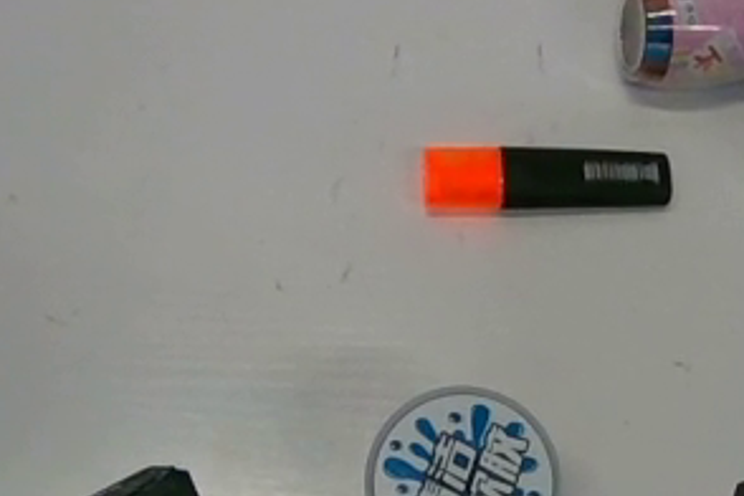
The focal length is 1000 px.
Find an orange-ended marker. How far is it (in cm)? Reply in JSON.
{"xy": [464, 178], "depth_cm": 40.6}
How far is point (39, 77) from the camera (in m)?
0.419
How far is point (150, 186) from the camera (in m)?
0.411
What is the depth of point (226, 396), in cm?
39.1
